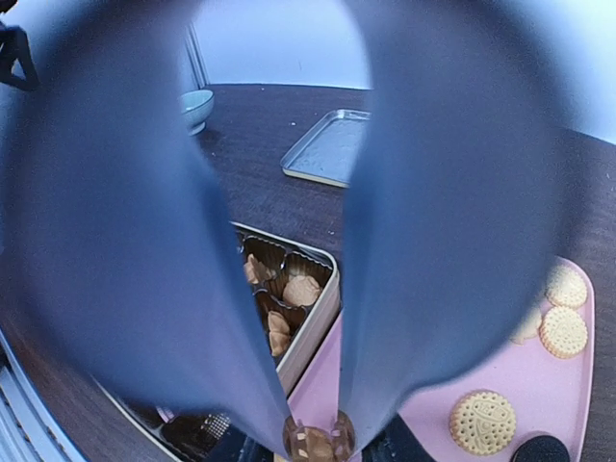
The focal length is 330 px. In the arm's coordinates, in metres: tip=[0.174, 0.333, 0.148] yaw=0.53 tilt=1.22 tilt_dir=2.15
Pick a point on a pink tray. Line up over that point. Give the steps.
Pink tray: at (546, 389)
Where the gripper would land: (347, 451)
Gap right in the image ≈ 0.159 m
Gap up in the image ≈ 0.019 m
Image right, in the arm's axes = (cos(yaw), sin(yaw)) = (cos(0.53), sin(0.53)) = (0.863, 0.506)
Image up, in the arm's axes = (-sin(yaw), cos(yaw)) = (-0.506, 0.863)
Move = gap right * image right + gap up * image up = 0.159 * (0.863, 0.506) + 0.019 * (-0.506, 0.863) = (0.128, 0.097) m
Target = tip + move = (0.174, 0.333) + (0.128, 0.097) = (0.302, 0.430) m
Length of the move = sqrt(0.128^2 + 0.097^2) = 0.161 m
Lined up before moving (within 0.02 m)? 0.161 >= 0.02, so no
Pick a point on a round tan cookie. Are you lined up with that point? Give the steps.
Round tan cookie: at (482, 423)
Where the gripper would land: (347, 451)
Gap right in the image ≈ 0.096 m
Gap up in the image ≈ 0.004 m
Image right, in the arm's axes = (cos(yaw), sin(yaw)) = (cos(0.53), sin(0.53)) = (0.863, 0.506)
Image up, in the arm's axes = (-sin(yaw), cos(yaw)) = (-0.506, 0.863)
Move = gap right * image right + gap up * image up = 0.096 * (0.863, 0.506) + 0.004 * (-0.506, 0.863) = (0.081, 0.052) m
Target = tip + move = (0.174, 0.333) + (0.081, 0.052) = (0.255, 0.385) m
Length of the move = sqrt(0.081^2 + 0.052^2) = 0.096 m
Lined up (within 0.02 m)? 0.096 >= 0.02, so no
